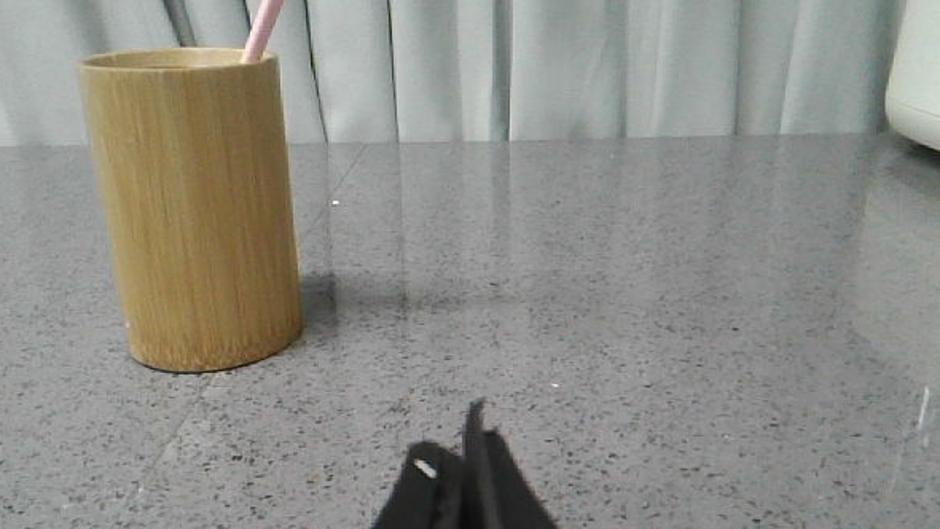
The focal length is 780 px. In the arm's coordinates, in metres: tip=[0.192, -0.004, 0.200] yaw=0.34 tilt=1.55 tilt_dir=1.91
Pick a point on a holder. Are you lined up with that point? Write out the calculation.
Holder: at (195, 207)
Where the gripper would land if lowered straight down: below the picture
Error right in the picture ≈ -0.106 m
Error up in the picture ≈ 0.209 m
Picture right, in the arm's axes = (cos(yaw), sin(yaw)) = (cos(0.34), sin(0.34)) = (0.943, 0.333)
Picture up, in the arm's axes = (-sin(yaw), cos(yaw)) = (-0.333, 0.943)
Move = error right * picture right + error up * picture up = -0.106 * (0.943, 0.333) + 0.209 * (-0.333, 0.943) = (-0.170, 0.162) m
Target = tip + move = (0.192, -0.004) + (-0.170, 0.162) = (0.022, 0.158) m
Distance to move = sqrt((-0.170)^2 + 0.162^2) = 0.235 m
Lined up (within 0.02 m)? 0.235 >= 0.02, so no
